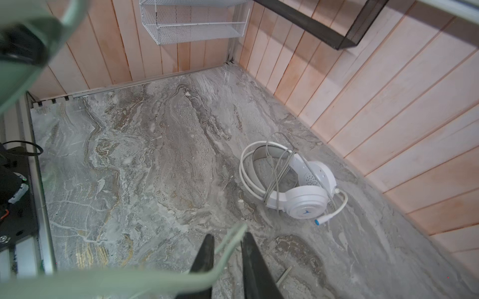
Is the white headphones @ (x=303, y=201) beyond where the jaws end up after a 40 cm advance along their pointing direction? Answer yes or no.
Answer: No
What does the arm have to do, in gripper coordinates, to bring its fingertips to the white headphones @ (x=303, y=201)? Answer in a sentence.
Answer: It's 15.6 cm right, 15.8 cm down and 19.0 cm forward in the gripper's frame.
